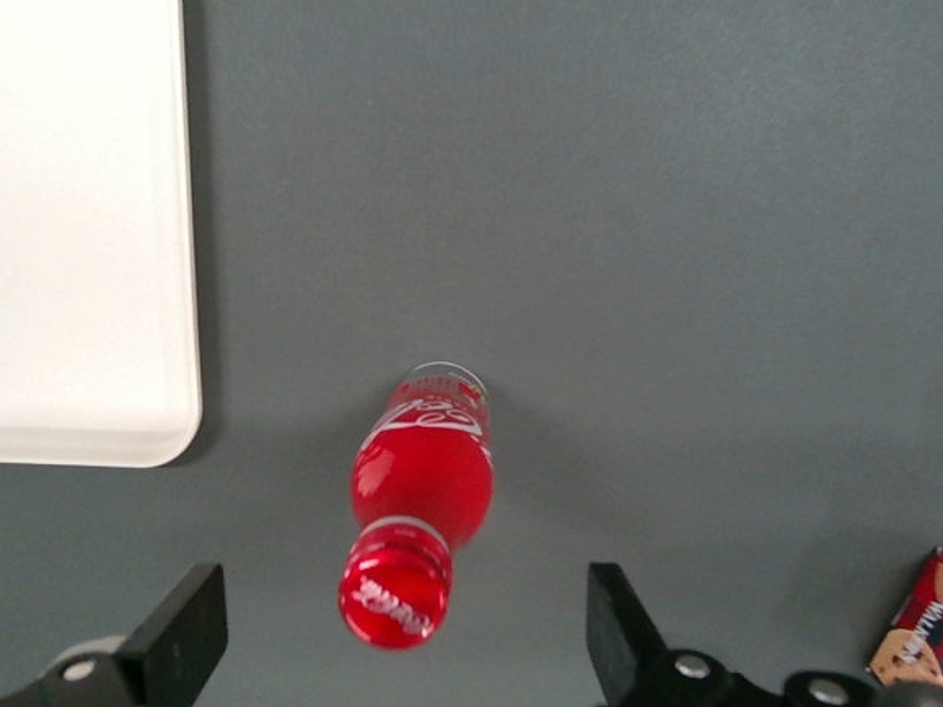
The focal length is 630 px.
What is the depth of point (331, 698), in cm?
36.5
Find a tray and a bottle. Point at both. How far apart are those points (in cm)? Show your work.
Tray: at (57, 355), depth ≈ 33.5 cm
Bottle: at (422, 473), depth ≈ 20.2 cm
Difference in the image plane ≈ 20.4 cm
Depth difference = 33.5 - 20.2 = 13.3 cm
Total distance = sqrt(difference in the image plane^2 + depth difference^2) = sqrt(20.4^2 + 13.3^2) = 24.4 cm
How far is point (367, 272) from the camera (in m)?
0.322
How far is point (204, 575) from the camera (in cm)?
13.3
